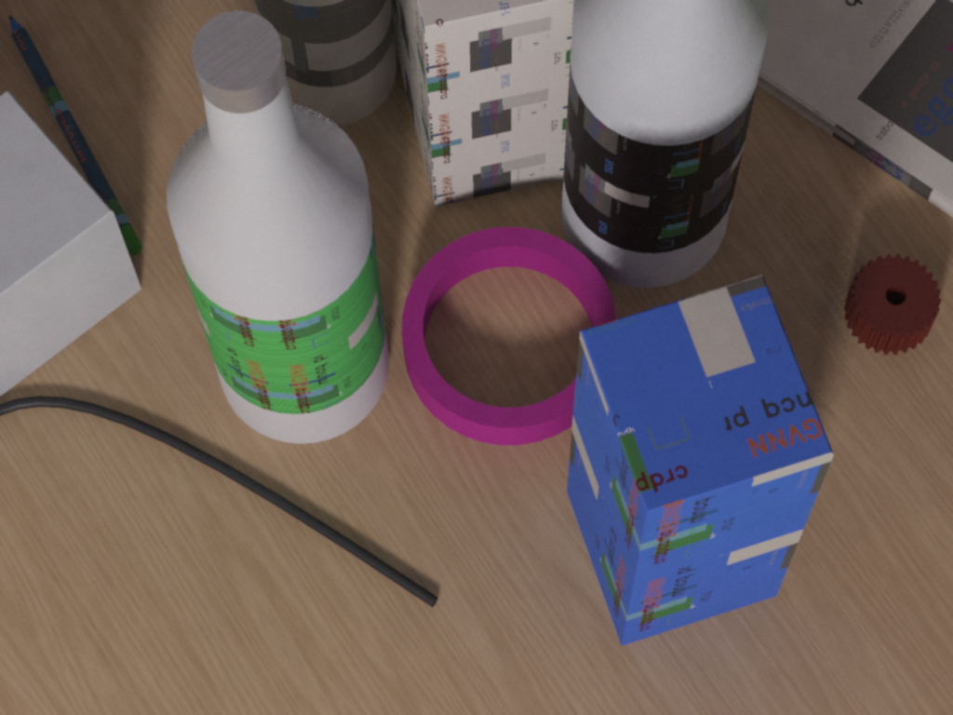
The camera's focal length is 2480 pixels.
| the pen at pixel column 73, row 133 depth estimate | 113.9cm |
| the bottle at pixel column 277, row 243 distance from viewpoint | 90.5cm |
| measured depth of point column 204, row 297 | 96.2cm |
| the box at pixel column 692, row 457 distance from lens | 88.2cm |
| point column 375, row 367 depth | 106.4cm |
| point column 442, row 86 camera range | 102.1cm |
